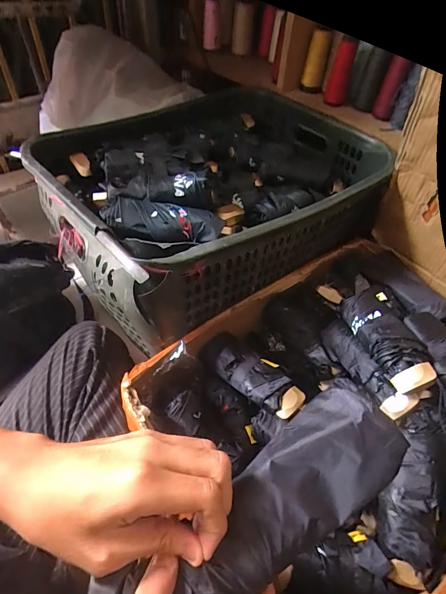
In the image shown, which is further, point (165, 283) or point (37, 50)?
point (37, 50)

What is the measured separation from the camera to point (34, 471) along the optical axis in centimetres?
20.4

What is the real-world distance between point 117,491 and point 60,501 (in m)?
0.036

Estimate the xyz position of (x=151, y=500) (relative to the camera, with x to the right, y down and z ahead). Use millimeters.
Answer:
(-38, 107, 184)

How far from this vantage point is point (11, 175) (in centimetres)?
107.6

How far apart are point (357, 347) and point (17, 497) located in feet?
1.495

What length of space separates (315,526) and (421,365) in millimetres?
303

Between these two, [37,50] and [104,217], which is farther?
[37,50]

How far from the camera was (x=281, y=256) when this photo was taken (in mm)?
561

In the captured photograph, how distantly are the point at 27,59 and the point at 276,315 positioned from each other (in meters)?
0.821

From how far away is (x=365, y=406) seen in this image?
244 millimetres

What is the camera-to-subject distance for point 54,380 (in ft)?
1.652

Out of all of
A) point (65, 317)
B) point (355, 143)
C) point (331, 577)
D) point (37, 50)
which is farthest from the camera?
point (37, 50)

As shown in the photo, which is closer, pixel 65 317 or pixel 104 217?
pixel 104 217

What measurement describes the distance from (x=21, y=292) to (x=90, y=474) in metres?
0.455

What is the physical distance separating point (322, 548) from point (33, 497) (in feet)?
1.183

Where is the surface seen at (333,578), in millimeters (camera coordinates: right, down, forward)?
(128, 327, 405)

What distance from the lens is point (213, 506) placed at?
195mm

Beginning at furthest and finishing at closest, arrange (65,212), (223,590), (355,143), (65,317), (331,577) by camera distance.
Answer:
(355,143)
(65,317)
(65,212)
(331,577)
(223,590)

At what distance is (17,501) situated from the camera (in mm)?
197

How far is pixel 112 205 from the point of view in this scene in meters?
0.447

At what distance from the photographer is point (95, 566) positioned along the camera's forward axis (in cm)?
18.5

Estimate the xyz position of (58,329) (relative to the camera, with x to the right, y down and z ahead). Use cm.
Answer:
(-27.6, 5.4, 58.5)
